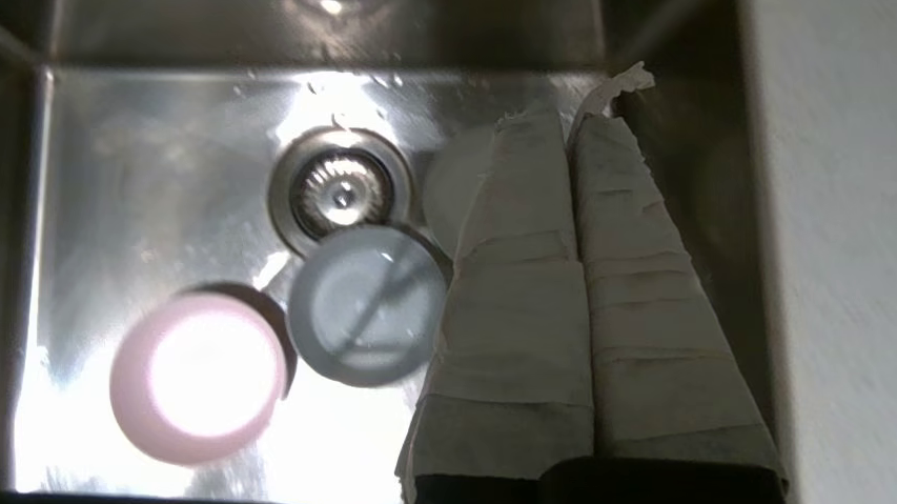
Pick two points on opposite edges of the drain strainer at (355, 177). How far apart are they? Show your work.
Actual size ≈ 11.5 cm
Endpoints: (269, 206), (403, 162)
Apparent size = √((403 - 269)² + (206 - 162)²) = 141 px
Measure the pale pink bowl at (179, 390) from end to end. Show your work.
Actual size ≈ 12.4 cm
Endpoints: (121, 428), (273, 331)
Apparent size = √((273 - 121)² + (428 - 331)²) = 180 px
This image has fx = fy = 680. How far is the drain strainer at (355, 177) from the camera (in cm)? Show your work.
Distance = focal length · actual size / apparent size = 680 · 11.5 / 141 = 55.5 cm
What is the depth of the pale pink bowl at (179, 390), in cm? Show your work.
Distance = focal length · actual size / apparent size = 680 · 12.4 / 180 = 46.8 cm
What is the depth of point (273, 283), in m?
0.542
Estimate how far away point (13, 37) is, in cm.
48.6
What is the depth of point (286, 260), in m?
0.549
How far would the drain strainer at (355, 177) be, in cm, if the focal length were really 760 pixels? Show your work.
Distance = focal length · actual size / apparent size = 760 · 11.5 / 141 = 62.0 cm
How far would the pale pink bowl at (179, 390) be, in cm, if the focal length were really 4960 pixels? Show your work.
Distance = focal length · actual size / apparent size = 4960 · 12.4 / 180 = 341.7 cm
